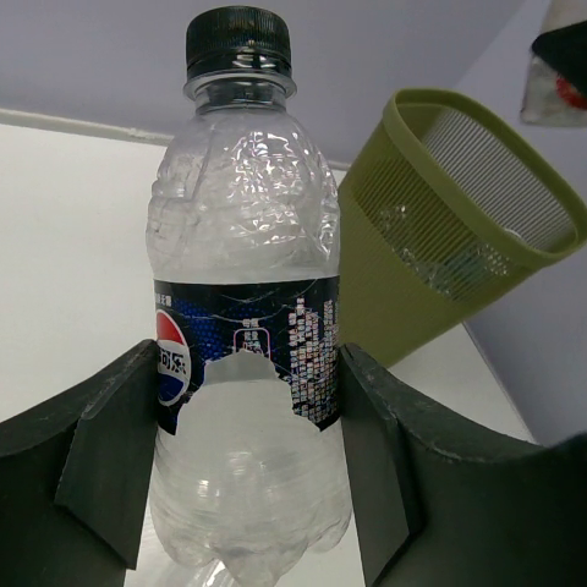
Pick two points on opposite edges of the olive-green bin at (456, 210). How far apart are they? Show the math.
Actual size ≈ 21.8 cm
Opposite edges: (375, 130), (484, 306)
Apparent size = √((484 - 375)² + (306 - 130)²) = 207 px
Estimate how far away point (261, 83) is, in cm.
13.0
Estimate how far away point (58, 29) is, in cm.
61.1
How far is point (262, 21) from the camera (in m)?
0.128
